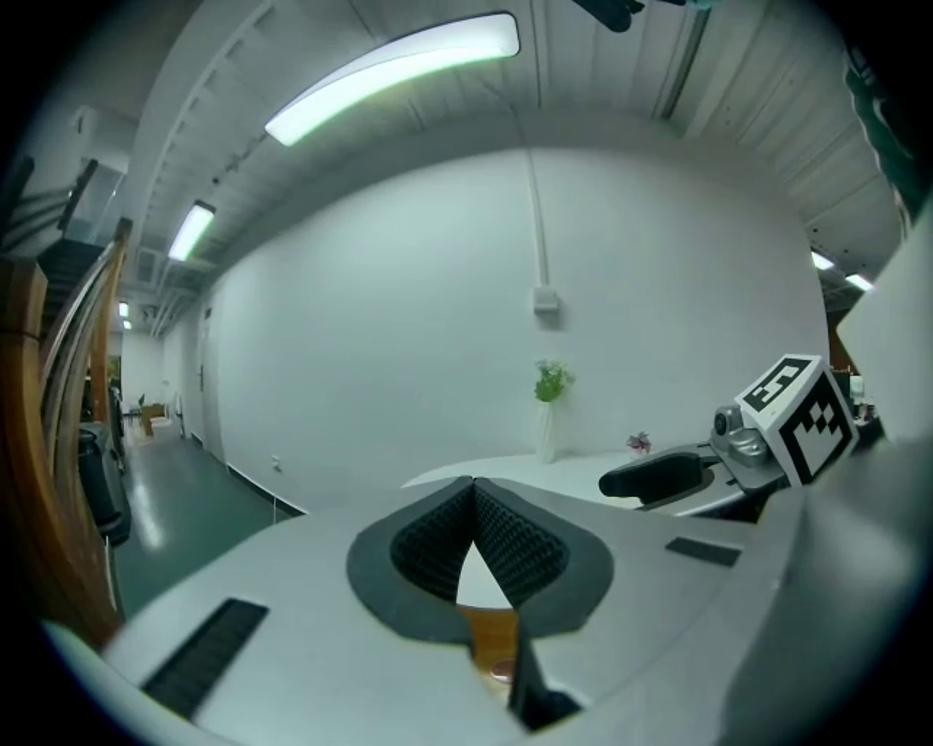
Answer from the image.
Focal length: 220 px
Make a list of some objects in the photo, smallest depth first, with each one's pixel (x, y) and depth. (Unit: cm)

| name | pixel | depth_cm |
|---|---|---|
| pink flower | [640, 443] | 61.7 |
| green plant | [554, 378] | 65.6 |
| white vase | [545, 436] | 68.3 |
| white wall socket | [545, 299] | 75.8 |

